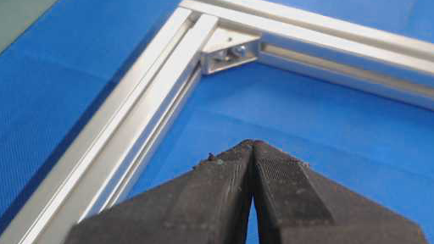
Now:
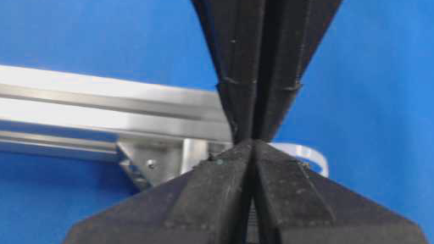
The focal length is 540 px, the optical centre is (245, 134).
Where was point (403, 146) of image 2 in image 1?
out of view
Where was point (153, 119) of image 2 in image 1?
out of view
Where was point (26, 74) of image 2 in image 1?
out of view
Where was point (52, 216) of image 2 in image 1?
out of view
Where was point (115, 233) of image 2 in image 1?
on the gripper
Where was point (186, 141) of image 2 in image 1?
out of view
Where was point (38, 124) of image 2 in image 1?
out of view
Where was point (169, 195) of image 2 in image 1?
on the gripper
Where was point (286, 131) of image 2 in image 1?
out of view
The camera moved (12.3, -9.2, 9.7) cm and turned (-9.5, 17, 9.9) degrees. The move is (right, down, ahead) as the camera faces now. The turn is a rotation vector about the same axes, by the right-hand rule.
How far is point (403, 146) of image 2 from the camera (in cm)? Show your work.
Same point in image 1: out of view, so can't triangulate
Estimated depth: about 29.9 cm
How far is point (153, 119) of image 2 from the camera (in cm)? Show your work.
Same point in image 1: out of view, so can't triangulate
Estimated depth: about 24.7 cm
